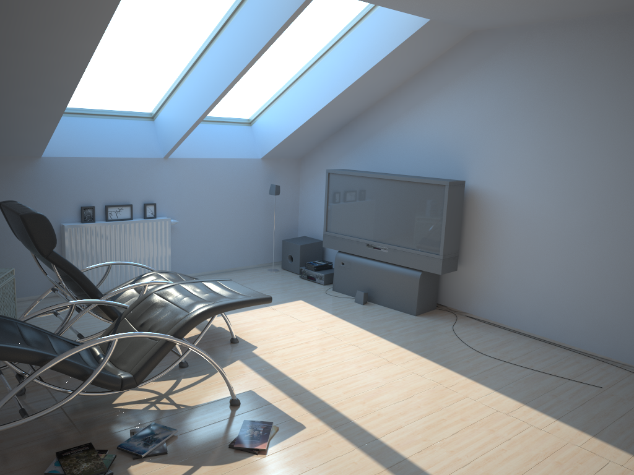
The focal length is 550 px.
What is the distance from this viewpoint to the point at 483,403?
3.93 m

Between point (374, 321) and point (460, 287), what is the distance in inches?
41.8

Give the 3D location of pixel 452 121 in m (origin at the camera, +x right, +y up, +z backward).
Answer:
(1.44, 1.23, -5.81)

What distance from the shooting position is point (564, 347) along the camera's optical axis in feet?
16.7

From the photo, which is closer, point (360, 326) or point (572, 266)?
point (572, 266)

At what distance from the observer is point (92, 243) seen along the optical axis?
5.99 meters

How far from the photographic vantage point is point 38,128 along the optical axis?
16.7ft

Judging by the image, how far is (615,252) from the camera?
4671mm

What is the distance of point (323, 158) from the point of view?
7439mm

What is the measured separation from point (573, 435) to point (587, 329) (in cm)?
162

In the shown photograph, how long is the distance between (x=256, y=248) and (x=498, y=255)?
11.0 feet

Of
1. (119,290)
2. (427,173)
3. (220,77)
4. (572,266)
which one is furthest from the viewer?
(427,173)

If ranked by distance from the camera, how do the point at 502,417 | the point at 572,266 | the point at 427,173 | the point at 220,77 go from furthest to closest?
1. the point at 427,173
2. the point at 220,77
3. the point at 572,266
4. the point at 502,417

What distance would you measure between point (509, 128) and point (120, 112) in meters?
4.28

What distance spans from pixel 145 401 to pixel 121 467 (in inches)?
30.3

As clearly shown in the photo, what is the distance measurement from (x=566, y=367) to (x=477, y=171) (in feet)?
6.86

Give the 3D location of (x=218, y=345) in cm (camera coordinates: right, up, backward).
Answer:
(-86, -94, -479)

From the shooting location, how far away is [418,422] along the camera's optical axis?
11.9 feet

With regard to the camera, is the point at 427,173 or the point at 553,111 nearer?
the point at 553,111

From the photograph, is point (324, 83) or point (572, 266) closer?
point (572, 266)

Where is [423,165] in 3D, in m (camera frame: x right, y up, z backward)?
(1.19, 0.81, -6.15)

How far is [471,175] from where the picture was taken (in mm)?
5685

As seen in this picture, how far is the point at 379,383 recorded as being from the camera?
4.18 meters
